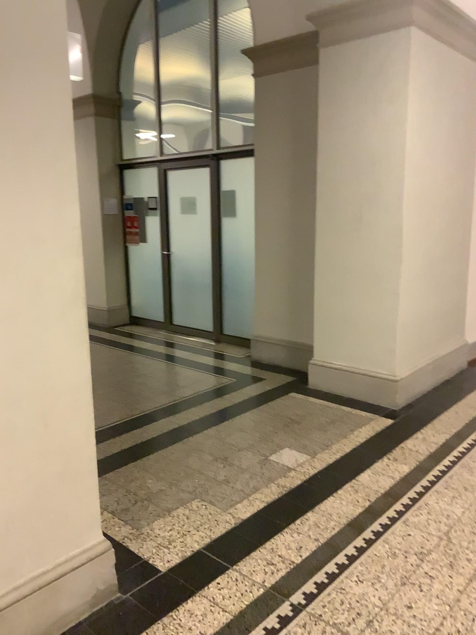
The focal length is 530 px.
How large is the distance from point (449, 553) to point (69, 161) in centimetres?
229

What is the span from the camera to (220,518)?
2639 millimetres

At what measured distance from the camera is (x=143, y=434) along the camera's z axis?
11.9ft

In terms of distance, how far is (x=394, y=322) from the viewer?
3980mm

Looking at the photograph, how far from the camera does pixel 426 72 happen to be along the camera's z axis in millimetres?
3818

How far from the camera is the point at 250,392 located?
4473 mm

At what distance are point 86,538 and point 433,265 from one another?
3408 millimetres

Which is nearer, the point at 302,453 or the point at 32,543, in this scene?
the point at 32,543

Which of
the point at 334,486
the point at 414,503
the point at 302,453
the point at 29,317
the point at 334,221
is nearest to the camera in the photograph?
the point at 29,317

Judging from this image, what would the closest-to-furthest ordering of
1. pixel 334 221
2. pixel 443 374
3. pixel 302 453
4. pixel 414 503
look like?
pixel 414 503 → pixel 302 453 → pixel 334 221 → pixel 443 374

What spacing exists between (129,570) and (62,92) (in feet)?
6.27

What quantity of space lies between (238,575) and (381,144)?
309 cm

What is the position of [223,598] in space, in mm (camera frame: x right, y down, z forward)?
(-55, 1145, 2102)

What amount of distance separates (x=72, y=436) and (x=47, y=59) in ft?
4.25

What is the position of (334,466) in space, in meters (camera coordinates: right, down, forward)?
(0.59, 0.94, 3.19)

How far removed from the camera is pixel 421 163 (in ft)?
12.9

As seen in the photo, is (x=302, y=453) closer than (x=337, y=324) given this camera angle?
Yes

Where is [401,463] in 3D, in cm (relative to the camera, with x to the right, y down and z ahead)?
(100, 93, 320)

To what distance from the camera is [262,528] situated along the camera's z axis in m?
2.56

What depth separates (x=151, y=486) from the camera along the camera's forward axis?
9.68 feet

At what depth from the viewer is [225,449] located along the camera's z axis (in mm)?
3424

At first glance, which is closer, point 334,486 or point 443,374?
point 334,486

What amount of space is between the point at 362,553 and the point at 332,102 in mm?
3274
